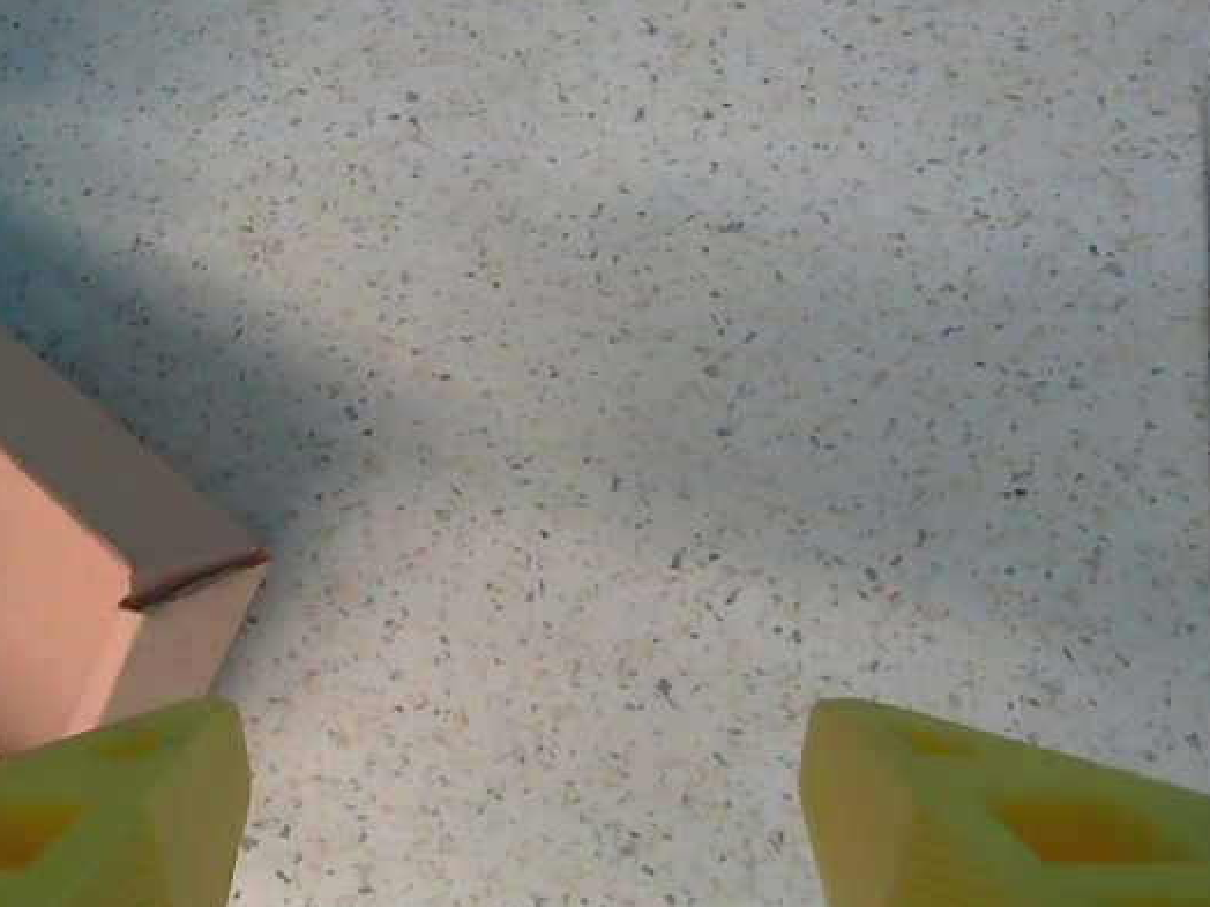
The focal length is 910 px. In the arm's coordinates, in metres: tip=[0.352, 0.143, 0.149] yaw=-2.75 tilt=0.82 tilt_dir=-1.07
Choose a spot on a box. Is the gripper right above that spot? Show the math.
Box: pixel (1, 582)
Spot straight below the gripper: (584, 742)
Gap right in the image ≈ -0.147 m
Gap up in the image ≈ 0.038 m
Image right, in the arm's axes = (cos(yaw), sin(yaw)) = (cos(-2.75), sin(-2.75)) = (-0.924, -0.382)
Image up, in the arm's axes = (-sin(yaw), cos(yaw)) = (0.382, -0.924)
Move = gap right * image right + gap up * image up = -0.147 * (-0.924, -0.382) + 0.038 * (0.382, -0.924) = (0.150, 0.021) m
Goal = tip + move = (0.352, 0.143) + (0.150, 0.021) = (0.502, 0.164) m
Distance to move = sqrt(0.150^2 + 0.021^2) = 0.151 m
Lined up (within 0.02 m)? 0.151 >= 0.02, so no
